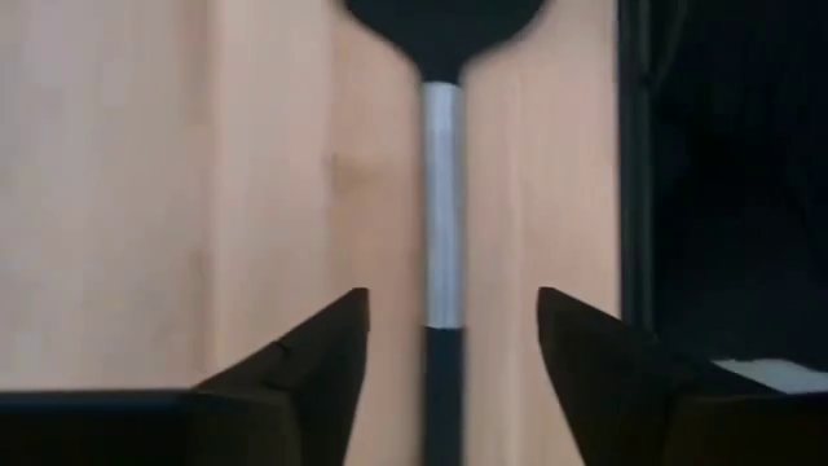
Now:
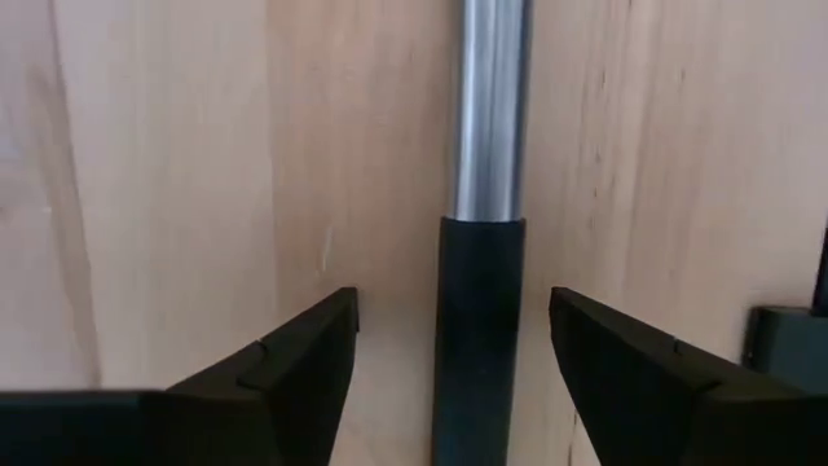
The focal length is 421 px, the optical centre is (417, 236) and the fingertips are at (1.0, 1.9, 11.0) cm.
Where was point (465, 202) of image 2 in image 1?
[433, 312]
